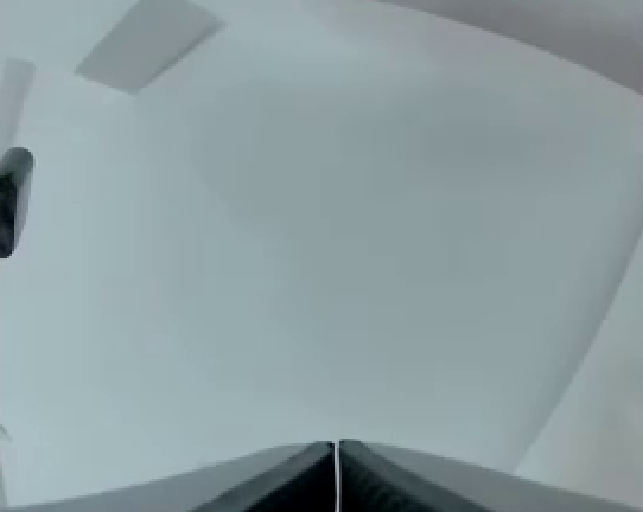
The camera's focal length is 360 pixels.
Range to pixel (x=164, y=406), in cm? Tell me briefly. Pixel (x=164, y=406) is at a depth of 69.8 centimeters.
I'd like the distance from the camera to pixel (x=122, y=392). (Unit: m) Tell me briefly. The distance between the lens and pixel (x=122, y=392) is 0.746 meters.
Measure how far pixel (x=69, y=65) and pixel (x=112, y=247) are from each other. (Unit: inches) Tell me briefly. The distance separating pixel (x=69, y=65) and pixel (x=112, y=247) is roughly 14.8 inches.
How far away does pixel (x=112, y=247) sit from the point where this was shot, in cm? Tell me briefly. From where the picture was taken, pixel (x=112, y=247) is about 71.9 centimeters away.
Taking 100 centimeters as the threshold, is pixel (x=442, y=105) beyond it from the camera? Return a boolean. false
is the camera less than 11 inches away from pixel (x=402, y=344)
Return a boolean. false
